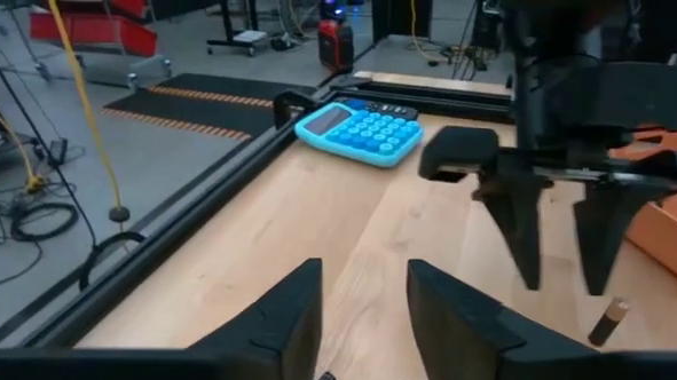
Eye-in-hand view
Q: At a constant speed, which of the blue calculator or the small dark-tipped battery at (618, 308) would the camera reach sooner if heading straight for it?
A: the small dark-tipped battery
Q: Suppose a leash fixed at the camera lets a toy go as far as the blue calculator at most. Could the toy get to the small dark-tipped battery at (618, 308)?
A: yes
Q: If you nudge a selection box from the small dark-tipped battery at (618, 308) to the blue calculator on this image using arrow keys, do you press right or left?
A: left
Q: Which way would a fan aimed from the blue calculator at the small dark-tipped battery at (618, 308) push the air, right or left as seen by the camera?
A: right
